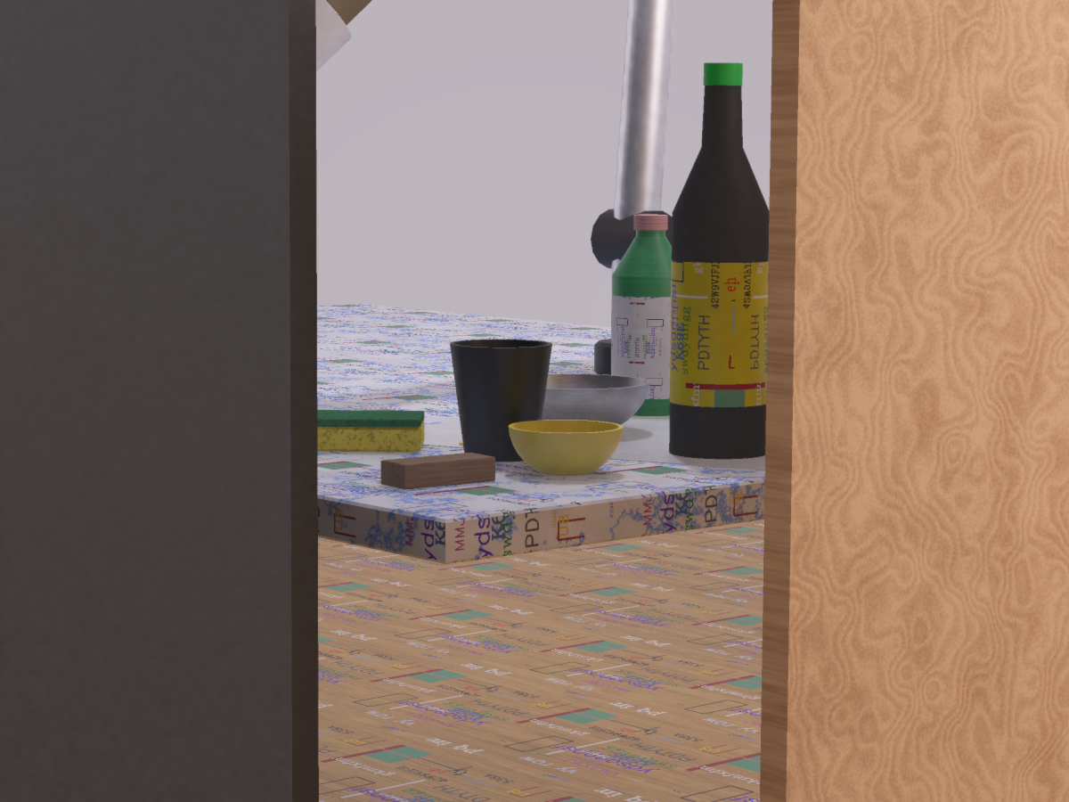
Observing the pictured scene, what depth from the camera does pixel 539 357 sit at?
1882 millimetres

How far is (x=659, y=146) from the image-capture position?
8.285ft

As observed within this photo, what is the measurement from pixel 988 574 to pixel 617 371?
0.76 m

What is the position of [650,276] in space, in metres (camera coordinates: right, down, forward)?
(0.101, -0.108, 2.177)

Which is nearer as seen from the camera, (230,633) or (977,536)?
(977,536)

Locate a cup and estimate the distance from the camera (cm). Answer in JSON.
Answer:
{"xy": [498, 390], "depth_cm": 187.4}

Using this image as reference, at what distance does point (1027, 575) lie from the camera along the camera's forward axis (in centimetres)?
150.5

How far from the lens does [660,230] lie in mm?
2194

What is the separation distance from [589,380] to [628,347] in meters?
0.08

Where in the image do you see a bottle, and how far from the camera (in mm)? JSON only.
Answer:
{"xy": [644, 313], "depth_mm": 2181}

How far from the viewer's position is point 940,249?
142.6 centimetres

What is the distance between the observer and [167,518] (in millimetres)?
1620

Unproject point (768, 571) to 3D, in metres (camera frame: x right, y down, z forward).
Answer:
(0.129, 0.094, 1.378)

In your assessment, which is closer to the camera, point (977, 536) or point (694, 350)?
point (977, 536)

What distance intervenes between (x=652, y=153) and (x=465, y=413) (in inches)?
27.57

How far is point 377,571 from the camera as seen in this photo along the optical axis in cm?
508.7

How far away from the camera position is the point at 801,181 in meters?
1.34

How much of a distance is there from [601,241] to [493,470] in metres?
0.79

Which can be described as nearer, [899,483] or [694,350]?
[899,483]
